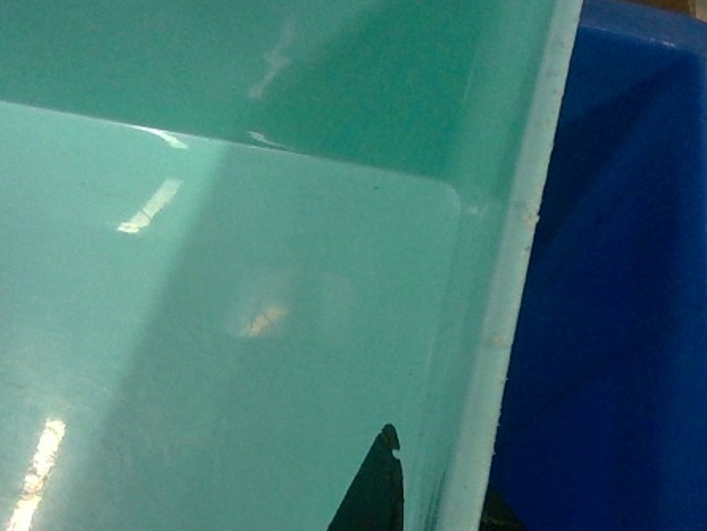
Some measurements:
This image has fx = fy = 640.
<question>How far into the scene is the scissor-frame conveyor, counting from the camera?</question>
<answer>I can't see the scissor-frame conveyor here.</answer>
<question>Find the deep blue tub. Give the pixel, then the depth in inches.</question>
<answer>652,329, 7.5 inches</answer>
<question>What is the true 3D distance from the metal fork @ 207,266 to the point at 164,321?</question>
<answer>I don't see any metal fork in this image.</answer>
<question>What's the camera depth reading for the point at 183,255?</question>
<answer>7.4 inches</answer>
